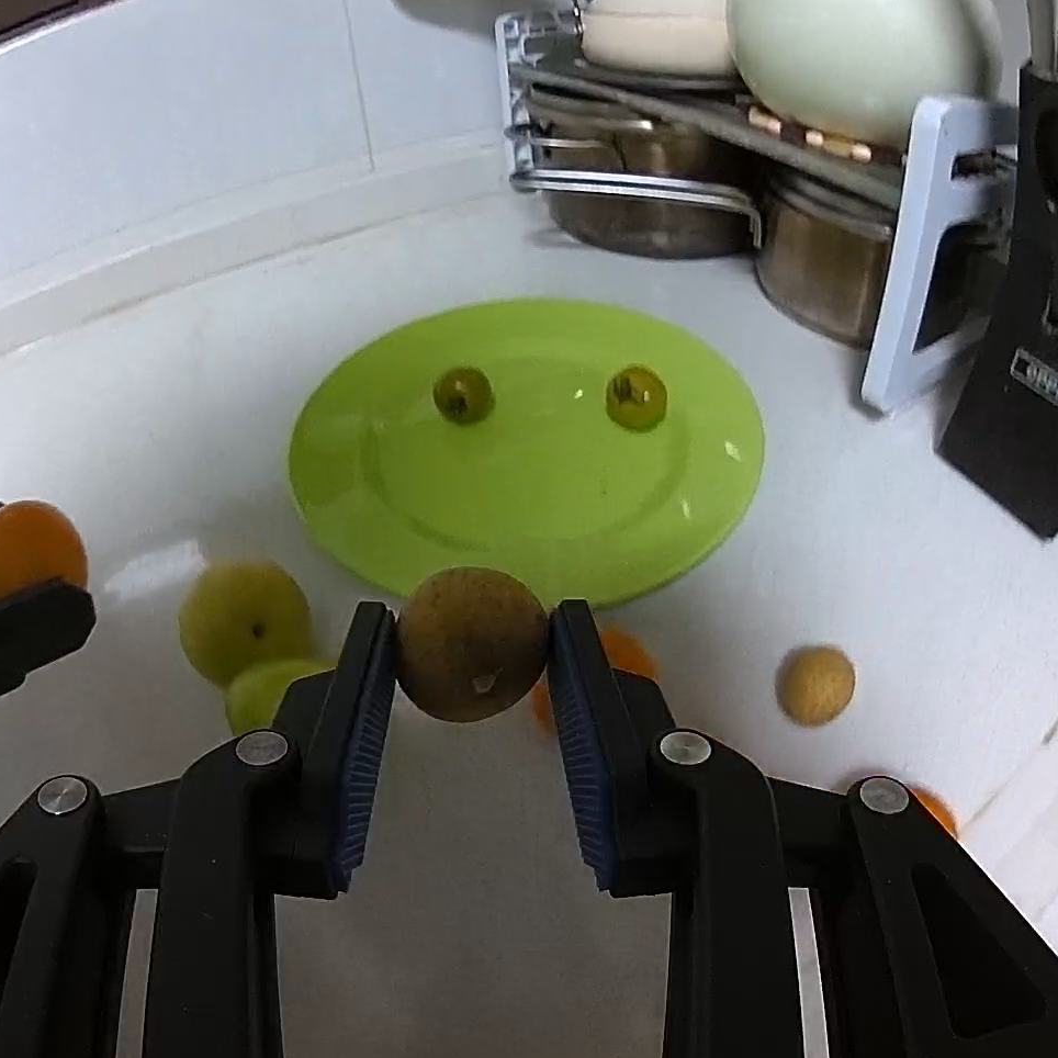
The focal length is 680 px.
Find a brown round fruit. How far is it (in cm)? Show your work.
Pixel: (471, 643)
Edges: (473, 567), (473, 722)
Size in pixels = 722 − 567 = 155 px
Actual size ≈ 2.7 cm
Distance from the camera = focal length × actual size ÷ size in pixels = 680 × 2.7 ÷ 155 = 11.8 cm
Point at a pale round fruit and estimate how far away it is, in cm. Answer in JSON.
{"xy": [817, 684], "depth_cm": 18.9}
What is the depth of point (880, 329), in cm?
27.5
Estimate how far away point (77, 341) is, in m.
0.474
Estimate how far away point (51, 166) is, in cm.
43.1
